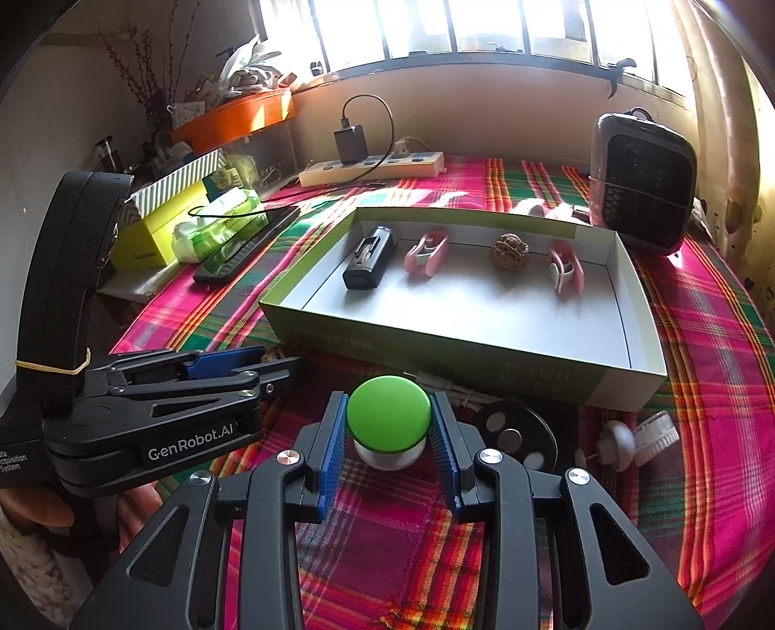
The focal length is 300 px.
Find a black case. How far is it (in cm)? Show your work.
Pixel: (368, 264)
Edges: (353, 251), (386, 267)
Apparent size = √((386 − 353)² + (267 − 251)²) = 37 px
True size ≈ 2.9 cm
Distance = focal length × true size ÷ apparent size = 300 × 2.9 ÷ 37 = 23.5 cm
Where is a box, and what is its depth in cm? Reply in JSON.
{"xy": [436, 347], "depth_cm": 14.1}
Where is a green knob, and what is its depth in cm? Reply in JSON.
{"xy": [389, 419], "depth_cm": 10.8}
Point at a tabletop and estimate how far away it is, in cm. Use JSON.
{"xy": [378, 543], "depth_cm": 10.5}
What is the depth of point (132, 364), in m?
0.12
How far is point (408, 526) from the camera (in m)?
0.11
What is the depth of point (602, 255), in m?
0.20
